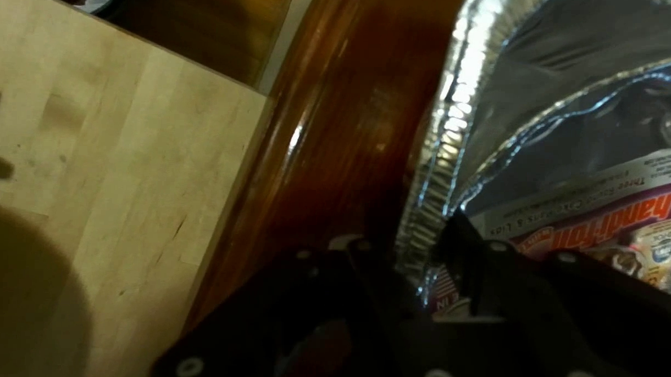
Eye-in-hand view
Q1. Check: point (x=247, y=118) nearer than 20 cm to camera? (Y/N)
A1. N

Q2. Check: point (x=632, y=184) nearer than 50 cm to camera? (Y/N)
A2. Y

Q3. Quick one: depth of point (x=415, y=353) (cm)? Round it.
A3. 7

Q4. Point (x=123, y=135) is how far from the camera (cm)? Round it.
A4. 28

Q5. Point (x=576, y=266) is how far from the camera (cm)? Round it.
A5. 11

Q6. Estimate the camera's range to point (x=422, y=45). Use cm. Round it.
A6. 18

Q7. I need to know: is point (x=159, y=56) over 50 cm from the camera? (Y/N)
A7. N

